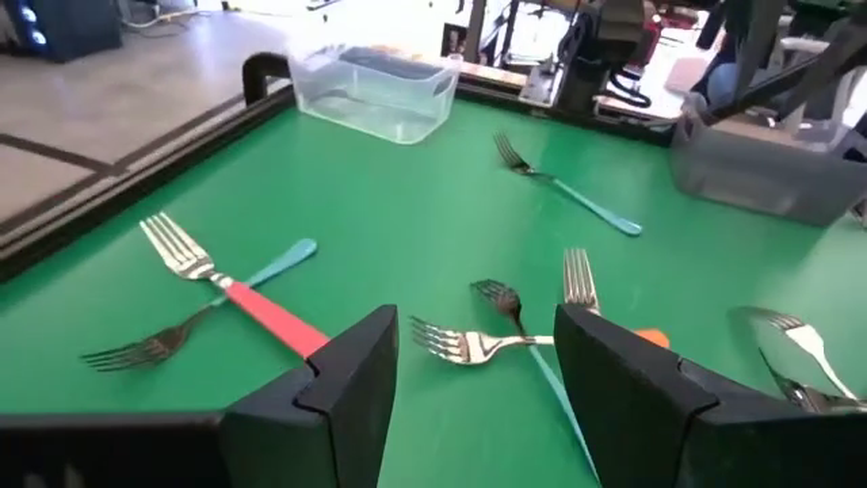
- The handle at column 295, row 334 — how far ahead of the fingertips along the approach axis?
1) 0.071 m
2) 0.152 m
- 2)
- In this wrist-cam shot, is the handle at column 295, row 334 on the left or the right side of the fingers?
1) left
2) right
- 1)
